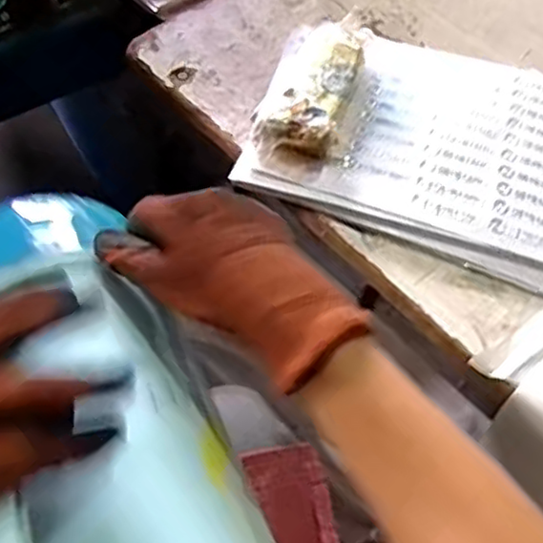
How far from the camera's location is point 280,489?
1.641 ft

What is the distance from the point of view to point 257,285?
1.055 feet

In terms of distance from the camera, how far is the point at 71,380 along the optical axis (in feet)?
0.93

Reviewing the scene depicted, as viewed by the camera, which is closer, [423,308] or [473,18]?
[423,308]

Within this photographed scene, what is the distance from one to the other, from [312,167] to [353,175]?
0.03 m

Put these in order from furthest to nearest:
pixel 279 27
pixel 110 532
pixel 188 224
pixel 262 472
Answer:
pixel 279 27, pixel 262 472, pixel 188 224, pixel 110 532

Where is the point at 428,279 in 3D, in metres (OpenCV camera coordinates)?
(0.113, 0.003, 0.516)

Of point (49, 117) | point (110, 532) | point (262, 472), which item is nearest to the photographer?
point (110, 532)

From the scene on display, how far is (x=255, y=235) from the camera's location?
1.121 ft

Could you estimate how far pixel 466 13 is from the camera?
0.69m

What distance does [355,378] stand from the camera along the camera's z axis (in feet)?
1.00

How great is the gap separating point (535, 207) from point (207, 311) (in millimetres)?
324

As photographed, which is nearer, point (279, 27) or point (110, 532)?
point (110, 532)

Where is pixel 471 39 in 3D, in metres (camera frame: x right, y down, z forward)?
(0.194, -0.228, 0.670)

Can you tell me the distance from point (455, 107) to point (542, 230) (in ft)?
0.42

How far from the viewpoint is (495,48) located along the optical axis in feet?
2.18

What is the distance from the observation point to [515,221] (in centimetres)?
53.6

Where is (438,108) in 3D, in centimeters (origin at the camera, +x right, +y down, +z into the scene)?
(14.0, -13.9, 58.5)

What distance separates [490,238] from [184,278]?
0.909 ft

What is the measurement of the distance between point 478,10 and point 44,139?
2.366ft

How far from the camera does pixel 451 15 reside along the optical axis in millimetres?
682

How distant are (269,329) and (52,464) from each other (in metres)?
0.10

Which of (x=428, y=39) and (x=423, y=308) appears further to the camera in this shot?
(x=428, y=39)
